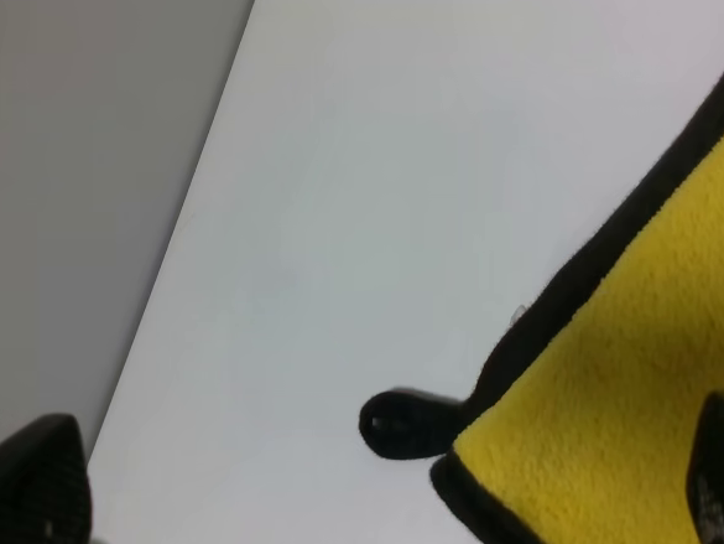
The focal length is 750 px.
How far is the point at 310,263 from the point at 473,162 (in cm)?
8.1

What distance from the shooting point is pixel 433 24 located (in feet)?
0.92

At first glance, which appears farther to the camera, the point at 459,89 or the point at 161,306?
the point at 161,306

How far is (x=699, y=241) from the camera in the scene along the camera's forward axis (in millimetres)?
188

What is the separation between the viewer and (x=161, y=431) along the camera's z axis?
344 mm

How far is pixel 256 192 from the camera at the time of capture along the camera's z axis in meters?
0.33

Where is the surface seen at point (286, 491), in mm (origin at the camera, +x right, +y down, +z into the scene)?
(-28, 81, 280)

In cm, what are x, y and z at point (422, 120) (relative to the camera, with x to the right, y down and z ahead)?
(2.2, -5.5, 27.4)

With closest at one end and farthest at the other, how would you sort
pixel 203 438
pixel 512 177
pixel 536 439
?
pixel 536 439 < pixel 512 177 < pixel 203 438

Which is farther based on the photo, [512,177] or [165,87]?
[165,87]

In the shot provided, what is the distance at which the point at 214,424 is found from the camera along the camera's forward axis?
0.32 m

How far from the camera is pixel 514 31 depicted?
9.96 inches

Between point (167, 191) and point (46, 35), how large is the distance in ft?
0.30

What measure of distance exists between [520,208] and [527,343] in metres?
0.04

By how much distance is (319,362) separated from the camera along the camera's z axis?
283 mm

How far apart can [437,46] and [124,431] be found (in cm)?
23.2

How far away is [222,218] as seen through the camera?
0.35m
